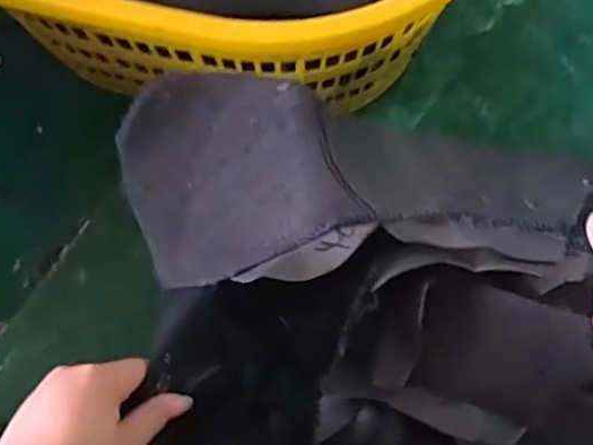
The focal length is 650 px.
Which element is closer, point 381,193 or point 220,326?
point 220,326

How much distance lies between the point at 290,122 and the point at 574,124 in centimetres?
45.6

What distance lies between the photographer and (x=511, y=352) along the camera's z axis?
1.724 feet

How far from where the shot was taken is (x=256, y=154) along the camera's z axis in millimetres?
516

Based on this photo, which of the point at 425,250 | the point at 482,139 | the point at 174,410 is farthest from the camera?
the point at 482,139

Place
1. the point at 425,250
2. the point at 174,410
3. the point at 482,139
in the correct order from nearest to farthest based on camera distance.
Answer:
the point at 174,410 < the point at 425,250 < the point at 482,139

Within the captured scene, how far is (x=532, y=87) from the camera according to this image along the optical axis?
0.843 meters

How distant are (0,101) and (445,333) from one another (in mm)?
652

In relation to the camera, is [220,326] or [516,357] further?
[516,357]

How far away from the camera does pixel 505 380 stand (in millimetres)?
524

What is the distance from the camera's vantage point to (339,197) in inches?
19.59

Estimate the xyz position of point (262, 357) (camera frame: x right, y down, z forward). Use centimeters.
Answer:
(-2.2, 8.9, 42.7)

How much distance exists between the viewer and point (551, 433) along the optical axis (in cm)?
62.4

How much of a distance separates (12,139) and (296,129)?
0.474 meters

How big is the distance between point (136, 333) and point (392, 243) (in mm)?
345

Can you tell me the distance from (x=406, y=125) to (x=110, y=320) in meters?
0.422

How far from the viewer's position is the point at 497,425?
514mm

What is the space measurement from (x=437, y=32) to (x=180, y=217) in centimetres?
51.1

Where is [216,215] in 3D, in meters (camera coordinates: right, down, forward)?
(-0.064, -0.006, 0.514)

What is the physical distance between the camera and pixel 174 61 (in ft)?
2.051

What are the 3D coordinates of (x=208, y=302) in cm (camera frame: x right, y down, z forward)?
(-5.8, 5.2, 42.6)

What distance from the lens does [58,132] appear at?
81.0 centimetres
